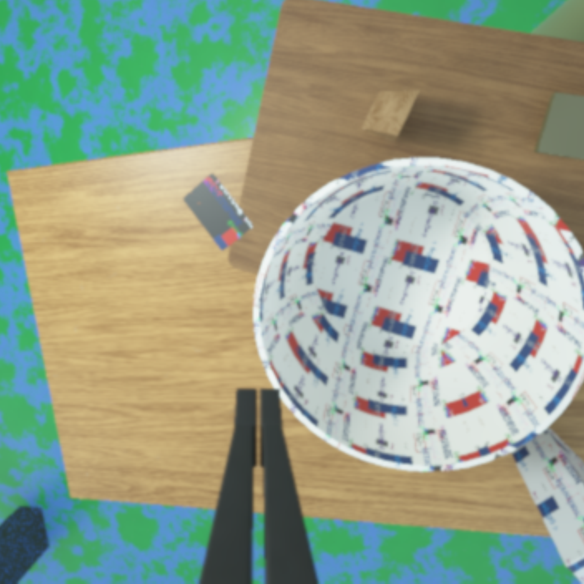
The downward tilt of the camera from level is 73 degrees.
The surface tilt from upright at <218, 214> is 90 degrees.
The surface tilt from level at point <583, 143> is 0 degrees.
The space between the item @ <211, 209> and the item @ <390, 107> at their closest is 173 mm.
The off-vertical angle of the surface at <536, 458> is 0 degrees.
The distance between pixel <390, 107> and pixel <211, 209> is 246 mm.
